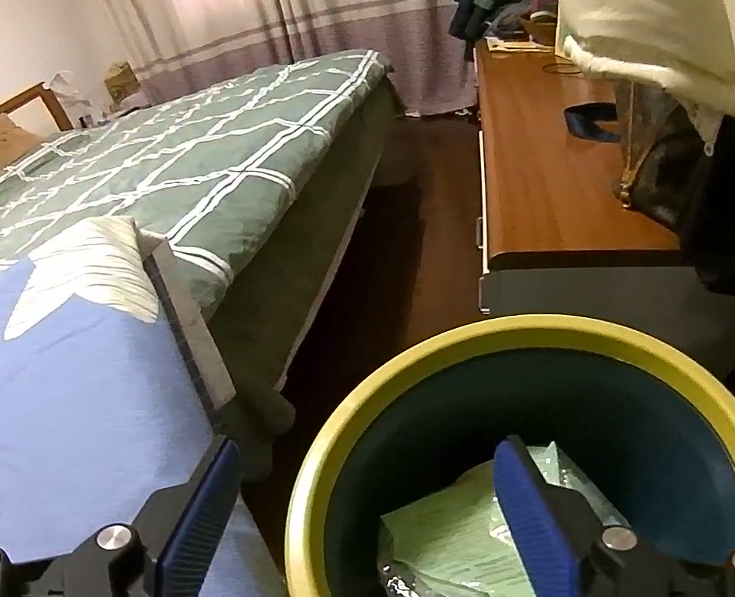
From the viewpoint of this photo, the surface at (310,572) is 17.4 cm away.
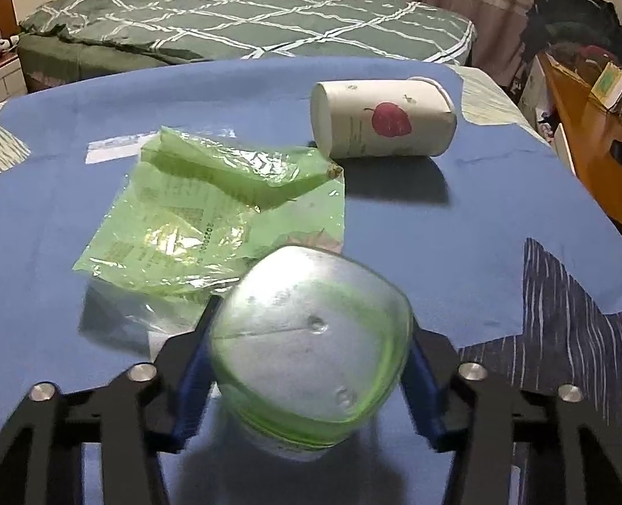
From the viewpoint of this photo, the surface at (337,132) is 21.4 cm away.
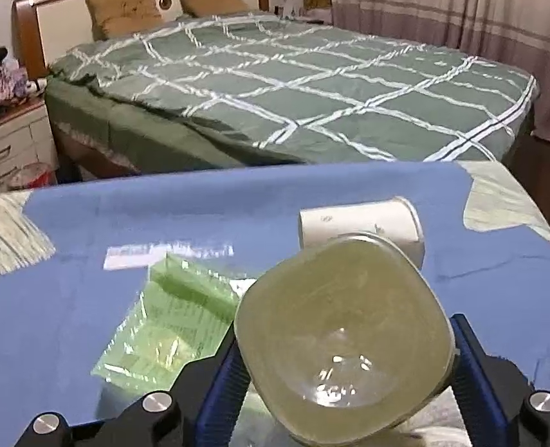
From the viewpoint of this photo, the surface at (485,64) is 177.0 cm away.
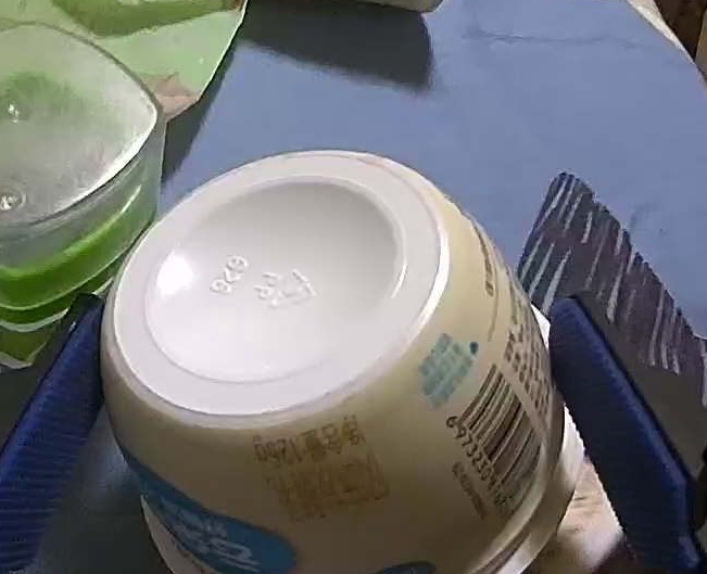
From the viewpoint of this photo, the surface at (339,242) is 10.2 cm away.
